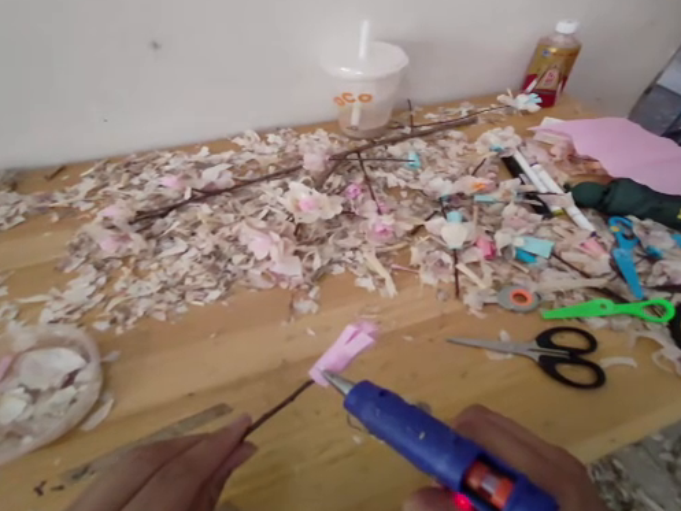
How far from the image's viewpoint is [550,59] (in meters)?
0.55

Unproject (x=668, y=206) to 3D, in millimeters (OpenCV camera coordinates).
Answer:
(375, -72, 463)

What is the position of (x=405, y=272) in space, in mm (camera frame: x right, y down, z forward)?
(71, 18, 477)

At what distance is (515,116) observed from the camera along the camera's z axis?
2.065 ft

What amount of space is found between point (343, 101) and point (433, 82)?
197mm

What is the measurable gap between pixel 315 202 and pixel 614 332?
32.5cm

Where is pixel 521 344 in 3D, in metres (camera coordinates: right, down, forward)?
(0.167, 0.100, 0.426)

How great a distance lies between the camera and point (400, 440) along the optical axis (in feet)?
0.76

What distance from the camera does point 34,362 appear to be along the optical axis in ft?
1.42

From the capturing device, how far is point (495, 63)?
601mm

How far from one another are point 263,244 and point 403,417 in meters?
0.27

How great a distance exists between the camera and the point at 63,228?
0.55 meters

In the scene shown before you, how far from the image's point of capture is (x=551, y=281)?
0.46 metres

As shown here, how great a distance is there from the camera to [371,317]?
455 mm

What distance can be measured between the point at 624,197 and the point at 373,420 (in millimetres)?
435

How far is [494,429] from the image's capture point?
24.9cm

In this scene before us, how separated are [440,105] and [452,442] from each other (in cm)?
62.1
